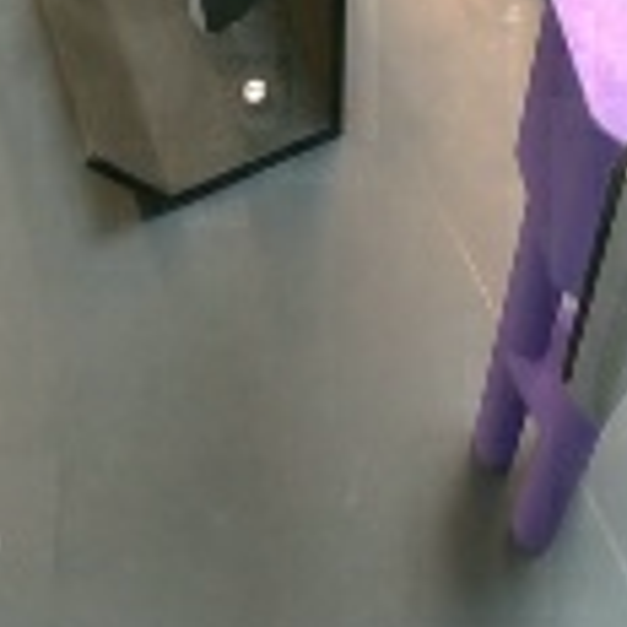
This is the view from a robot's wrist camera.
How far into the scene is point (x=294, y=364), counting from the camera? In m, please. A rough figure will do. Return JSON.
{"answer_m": 0.31}

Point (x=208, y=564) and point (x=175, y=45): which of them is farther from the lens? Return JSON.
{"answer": "point (x=175, y=45)"}

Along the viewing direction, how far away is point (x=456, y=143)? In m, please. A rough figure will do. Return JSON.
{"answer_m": 0.36}

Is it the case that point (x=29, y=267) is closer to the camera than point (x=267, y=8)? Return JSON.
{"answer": true}

